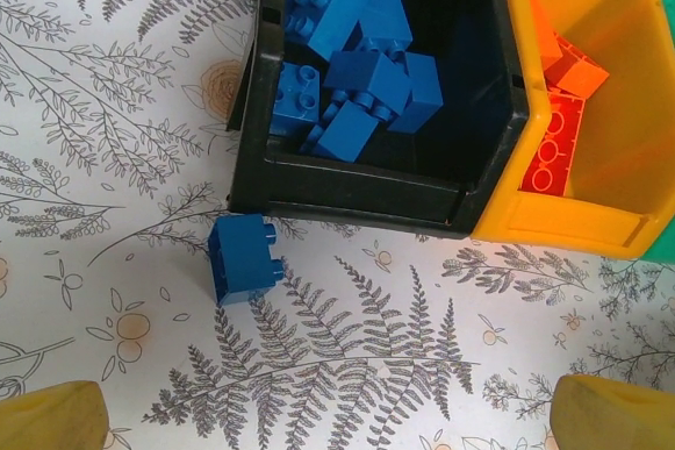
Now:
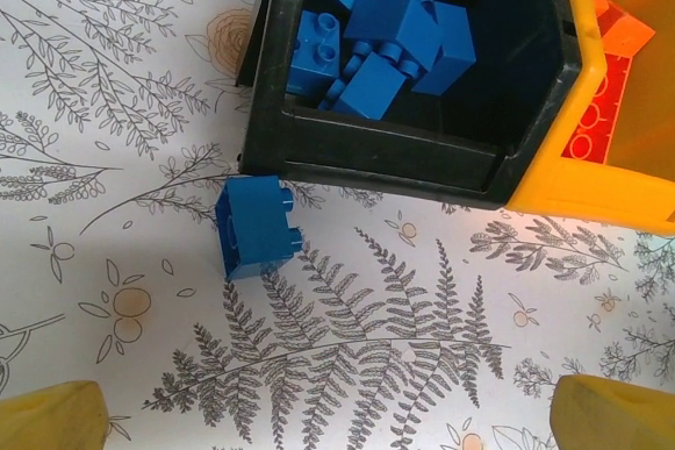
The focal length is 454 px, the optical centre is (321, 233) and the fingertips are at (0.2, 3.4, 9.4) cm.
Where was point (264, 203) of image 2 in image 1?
[249, 237]
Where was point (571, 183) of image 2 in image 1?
[529, 214]
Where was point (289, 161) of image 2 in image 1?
[272, 200]
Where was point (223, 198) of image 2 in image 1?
[214, 233]
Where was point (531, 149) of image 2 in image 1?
[489, 186]
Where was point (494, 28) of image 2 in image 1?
[458, 76]
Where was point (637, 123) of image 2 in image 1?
[593, 158]
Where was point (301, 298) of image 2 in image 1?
[285, 321]
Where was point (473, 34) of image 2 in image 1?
[440, 80]
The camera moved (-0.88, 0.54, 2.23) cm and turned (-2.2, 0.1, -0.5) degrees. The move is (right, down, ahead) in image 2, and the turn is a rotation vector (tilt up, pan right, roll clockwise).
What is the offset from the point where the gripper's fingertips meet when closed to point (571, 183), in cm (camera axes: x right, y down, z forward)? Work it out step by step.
Same point in image 1: (529, 214)
Lens distortion: small
Without the rotation = (529, 214) rotated by (2.2, -0.1, 0.5) degrees = (529, 198)
Disparity in x = 529 - 571 = -42 px
Pixels from centre = 529 - 321 = 208 px
Depth = (focal length * move right - pixels from centre * move ahead) / disparity = (454 * (-0.88) - 208 * 2.23) / (-42) = (-399.52 - 463.84) / (-42) = -863.36 / (-42) = 20.6 cm
Right of the camera ~ 11.5 cm
Down from the camera ~ -2.3 cm
From the fingertips = (right, down, depth) - fingertips = (11.5, -2.3, 20.6) - (0.2, 3.4, 9.4) = (11.3, -5.7, 11.2) cm
Between the fingers? no
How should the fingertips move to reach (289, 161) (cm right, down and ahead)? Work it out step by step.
Same point in image 1: (272, 200)
Lens distortion: small
Without the rotation = (272, 200) rotated by (2.2, -0.1, 0.5) degrees = (271, 182)
Disparity in y = 182 - 161 = 21 px
Pixels from centre = 182 - 233 = -51 px
Depth = (focal length * move down - pixels from centre * move ahead) / disparity = (454 * 0.54 - (-51) * 2.23) / 21 = (245.16 - (-113.73)) / 21 = 358.89 / 21 = 17.1 cm
Right of the camera = (x - centre x) * depth / focal length = (289 - 321) * 17.1 / 454 = -1.2 cm
Down from the camera = (y - centre y) * depth / focal length = (161 - 233) * 17.1 / 454 = -2.7 cm
From the fingertips = (right, down, depth) - fingertips = (-1.2, -2.7, 17.1) - (0.2, 3.4, 9.4) = (-1.4, -6.1, 7.7) cm
Between the fingers? no
